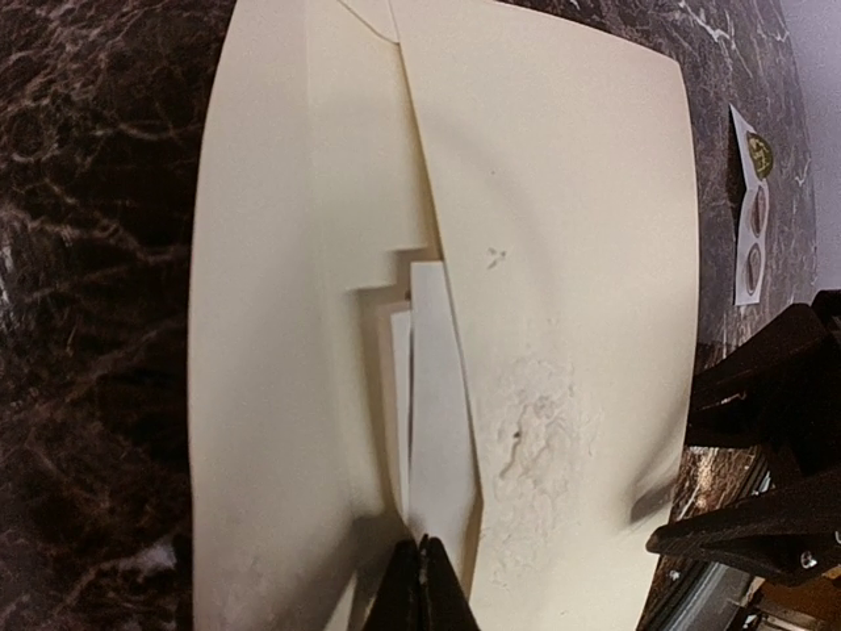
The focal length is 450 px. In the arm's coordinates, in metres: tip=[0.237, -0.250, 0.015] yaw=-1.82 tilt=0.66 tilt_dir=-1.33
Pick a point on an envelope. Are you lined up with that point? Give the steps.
Envelope: at (565, 237)
Spot straight below the gripper: (419, 555)
Gap right in the picture ≈ 0.043 m
Gap up in the picture ≈ 0.071 m
Picture right, in the arm's axes = (cos(yaw), sin(yaw)) = (cos(-1.82), sin(-1.82)) = (-0.247, -0.969)
Picture up, in the arm's axes = (-sin(yaw), cos(yaw)) = (0.969, -0.247)
Move = gap right × picture right + gap up × picture up = 0.043 × (-0.247, -0.969) + 0.071 × (0.969, -0.247) = (0.058, -0.059) m
Target = tip + move = (0.237, -0.250) + (0.058, -0.059) = (0.295, -0.309) m
Length of the move = √(0.058² + (-0.059)²) = 0.083 m
Lined up (within 0.02 m)? 0.083 ≥ 0.02, so no
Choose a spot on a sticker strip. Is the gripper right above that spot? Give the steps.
Sticker strip: at (749, 212)
Spot straight below the gripper: (419, 555)
Gap right in the picture ≈ 0.228 m
Gap up in the picture ≈ 0.096 m
Picture right, in the arm's axes = (cos(yaw), sin(yaw)) = (cos(-1.82), sin(-1.82)) = (-0.247, -0.969)
Picture up, in the arm's axes = (-sin(yaw), cos(yaw)) = (0.969, -0.247)
Move = gap right × picture right + gap up × picture up = 0.228 × (-0.247, -0.969) + 0.096 × (0.969, -0.247) = (0.037, -0.245) m
Target = tip + move = (0.237, -0.250) + (0.037, -0.245) = (0.274, -0.495) m
Length of the move = √(0.037² + (-0.245)²) = 0.248 m
Lined up (within 0.02 m)? 0.248 ≥ 0.02, so no
